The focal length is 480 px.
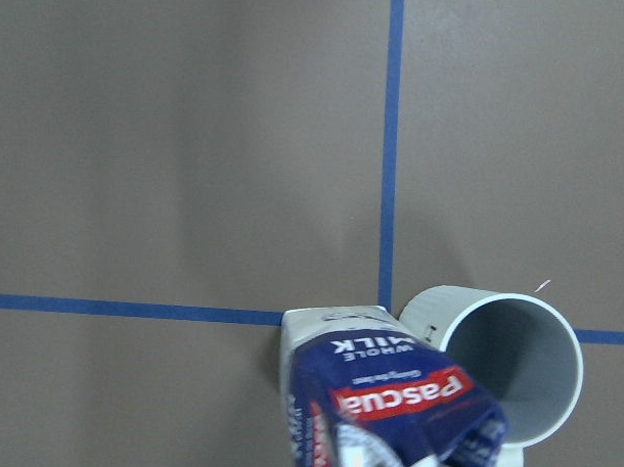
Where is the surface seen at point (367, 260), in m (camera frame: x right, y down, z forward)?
(0.044, 0.021, 0.375)

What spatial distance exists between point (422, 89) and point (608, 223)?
0.618 ft

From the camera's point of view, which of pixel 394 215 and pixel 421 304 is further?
pixel 394 215

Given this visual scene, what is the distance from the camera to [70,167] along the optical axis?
35.9 centimetres

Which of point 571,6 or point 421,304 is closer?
point 421,304

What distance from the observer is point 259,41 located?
37.5cm

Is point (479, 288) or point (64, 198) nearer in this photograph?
point (64, 198)

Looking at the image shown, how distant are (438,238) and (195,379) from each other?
218 mm

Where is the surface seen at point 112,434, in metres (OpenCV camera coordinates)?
(-0.150, 0.151, 0.353)

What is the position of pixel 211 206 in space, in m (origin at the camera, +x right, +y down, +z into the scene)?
(-0.078, -0.021, 0.367)

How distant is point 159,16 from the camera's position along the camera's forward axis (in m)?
0.369

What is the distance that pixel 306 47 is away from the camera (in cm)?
37.8

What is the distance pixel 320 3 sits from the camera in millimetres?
380

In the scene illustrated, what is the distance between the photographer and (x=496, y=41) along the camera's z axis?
1.283ft

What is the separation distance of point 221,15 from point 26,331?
283 mm

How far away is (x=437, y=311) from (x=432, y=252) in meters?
0.068

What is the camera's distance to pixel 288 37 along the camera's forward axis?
377 mm

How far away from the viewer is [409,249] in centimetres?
37.8

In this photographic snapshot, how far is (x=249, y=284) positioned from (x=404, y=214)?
134 millimetres

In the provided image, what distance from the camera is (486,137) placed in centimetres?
38.7

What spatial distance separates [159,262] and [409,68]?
0.250 m
